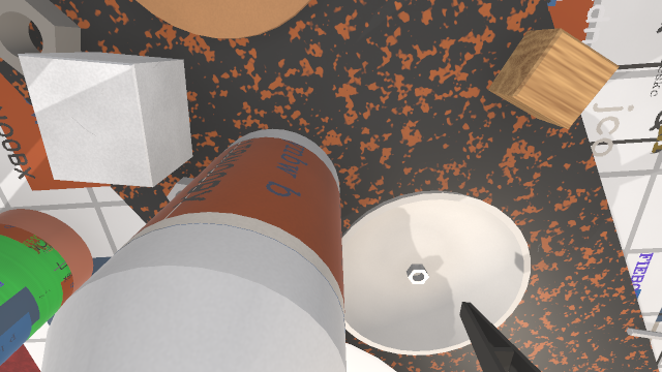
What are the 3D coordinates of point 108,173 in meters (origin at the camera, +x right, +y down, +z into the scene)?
(-0.082, -0.005, 0.117)

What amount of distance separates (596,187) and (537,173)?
1.26 inches

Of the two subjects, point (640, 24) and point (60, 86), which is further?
point (640, 24)

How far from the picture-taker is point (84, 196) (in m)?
0.164

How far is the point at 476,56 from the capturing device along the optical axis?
0.135 m

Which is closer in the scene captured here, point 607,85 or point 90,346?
point 90,346

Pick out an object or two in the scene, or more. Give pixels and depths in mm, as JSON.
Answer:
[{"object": "block", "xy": [552, 75], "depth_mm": 116}, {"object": "bowl", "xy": [452, 265], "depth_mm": 173}, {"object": "nut", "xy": [417, 278], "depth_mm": 174}, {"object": "bottle", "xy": [221, 274], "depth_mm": 56}]

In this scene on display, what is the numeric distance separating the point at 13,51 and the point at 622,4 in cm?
24.1

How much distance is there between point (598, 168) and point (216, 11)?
0.187 meters

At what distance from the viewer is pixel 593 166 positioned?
0.505 ft

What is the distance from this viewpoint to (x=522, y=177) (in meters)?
0.156

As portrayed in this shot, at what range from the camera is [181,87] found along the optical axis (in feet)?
0.446

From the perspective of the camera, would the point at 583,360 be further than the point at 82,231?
Yes

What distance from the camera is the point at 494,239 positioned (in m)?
0.154

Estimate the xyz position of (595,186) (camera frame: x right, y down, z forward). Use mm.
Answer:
(131, 0, 158)

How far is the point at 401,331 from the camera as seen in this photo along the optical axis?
6.84 inches

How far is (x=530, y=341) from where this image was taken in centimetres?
20.1
